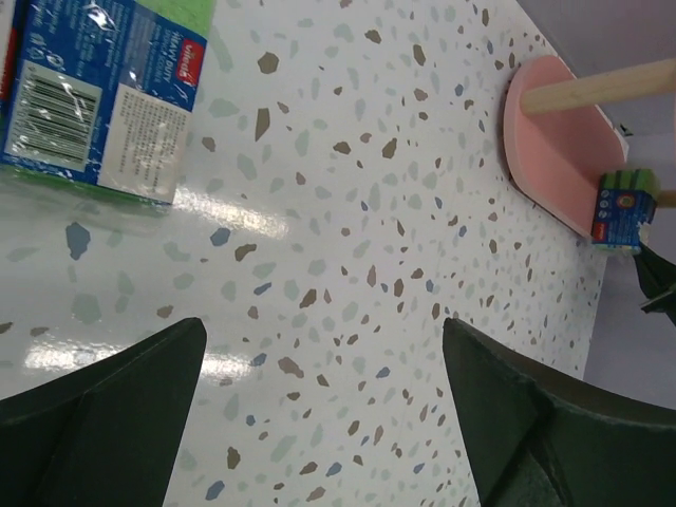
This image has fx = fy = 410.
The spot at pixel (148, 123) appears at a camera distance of 0.20 m.
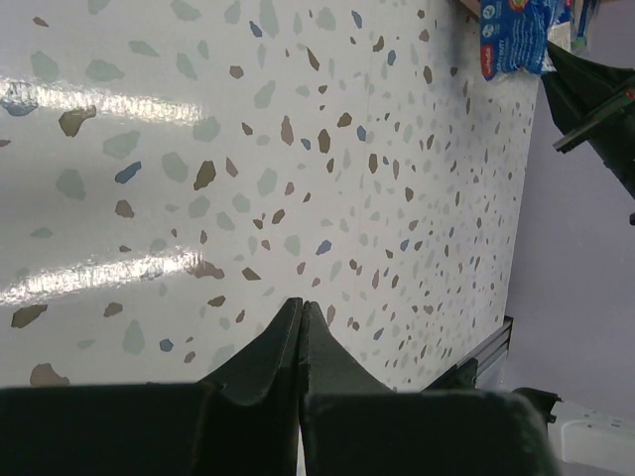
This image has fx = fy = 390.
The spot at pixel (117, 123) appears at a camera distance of 0.20 m.
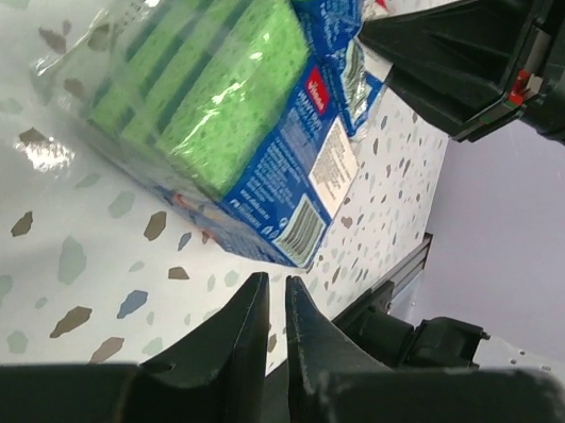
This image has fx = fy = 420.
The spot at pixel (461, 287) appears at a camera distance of 0.75 m.
